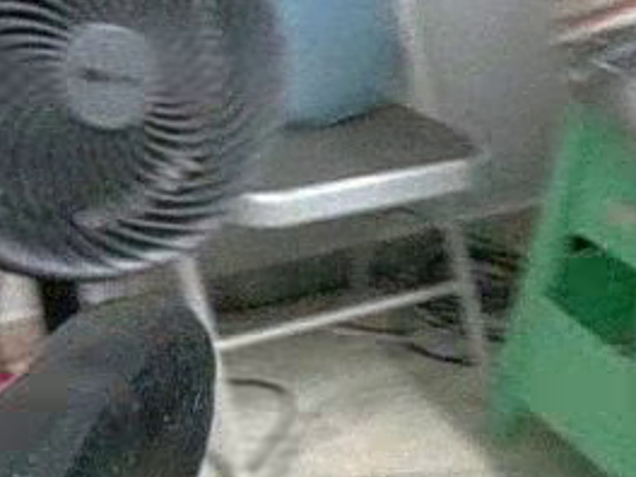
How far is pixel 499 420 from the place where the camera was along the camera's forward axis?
4.339 ft

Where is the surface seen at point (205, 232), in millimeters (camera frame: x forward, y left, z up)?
(693, 75, 3)

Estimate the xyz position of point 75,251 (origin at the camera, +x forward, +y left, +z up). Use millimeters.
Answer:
(657, 152, -10)

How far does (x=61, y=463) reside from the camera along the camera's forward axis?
0.224 feet

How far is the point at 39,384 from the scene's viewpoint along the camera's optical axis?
0.258ft

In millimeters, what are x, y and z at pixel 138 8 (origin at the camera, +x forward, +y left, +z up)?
(648, 110, 143)

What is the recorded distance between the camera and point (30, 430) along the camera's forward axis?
72 millimetres

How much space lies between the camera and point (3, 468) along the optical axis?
0.068 m

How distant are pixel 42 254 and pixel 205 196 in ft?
0.378

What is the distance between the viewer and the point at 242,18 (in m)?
0.687

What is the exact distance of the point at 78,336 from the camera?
0.291 feet

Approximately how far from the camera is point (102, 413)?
7.4 cm

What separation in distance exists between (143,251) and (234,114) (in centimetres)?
11.3

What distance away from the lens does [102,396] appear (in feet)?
0.249

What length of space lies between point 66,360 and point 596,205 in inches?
43.87
